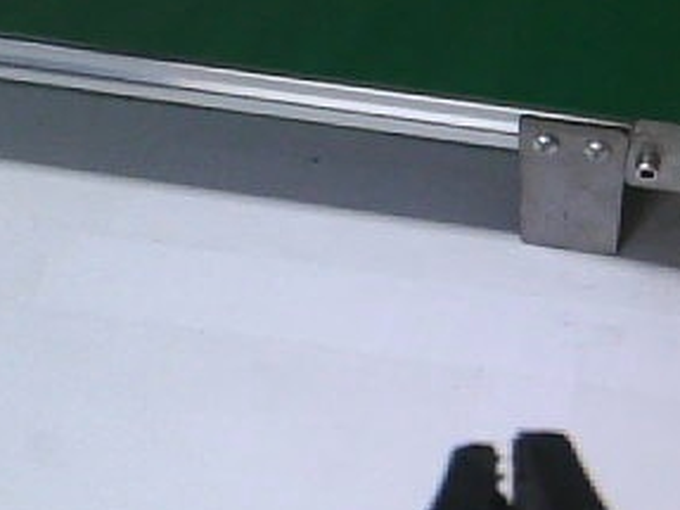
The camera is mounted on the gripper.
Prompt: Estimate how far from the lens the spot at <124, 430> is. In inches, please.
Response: Depth: 15.1 in.

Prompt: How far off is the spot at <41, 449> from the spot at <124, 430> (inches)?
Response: Roughly 1.0 in.

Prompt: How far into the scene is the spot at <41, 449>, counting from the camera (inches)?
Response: 15.1 in from the camera.

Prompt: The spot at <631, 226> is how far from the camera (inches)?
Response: Its depth is about 15.6 in.

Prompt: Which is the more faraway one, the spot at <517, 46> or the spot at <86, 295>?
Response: The spot at <86, 295> is deeper.

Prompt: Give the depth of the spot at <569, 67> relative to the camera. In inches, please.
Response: Roughly 13.6 in from the viewpoint.

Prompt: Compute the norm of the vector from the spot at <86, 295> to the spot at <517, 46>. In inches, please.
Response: That's roughly 6.7 in.

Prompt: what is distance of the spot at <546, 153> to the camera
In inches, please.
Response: Approximately 13.8 in.

